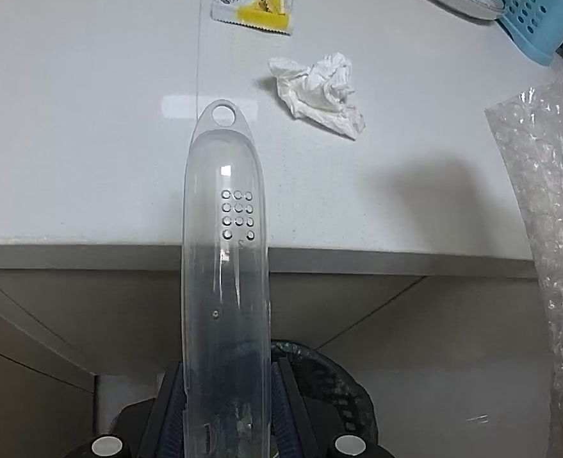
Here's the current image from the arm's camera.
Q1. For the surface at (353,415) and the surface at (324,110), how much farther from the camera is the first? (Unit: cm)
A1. 23.7 centimeters

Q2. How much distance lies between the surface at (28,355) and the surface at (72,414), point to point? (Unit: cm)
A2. 26.3 centimeters

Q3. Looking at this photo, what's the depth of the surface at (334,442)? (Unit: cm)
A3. 7.5 centimeters

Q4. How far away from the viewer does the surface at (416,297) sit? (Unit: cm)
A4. 38.8 centimeters

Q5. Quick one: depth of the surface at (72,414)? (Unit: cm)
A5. 60.5 centimeters

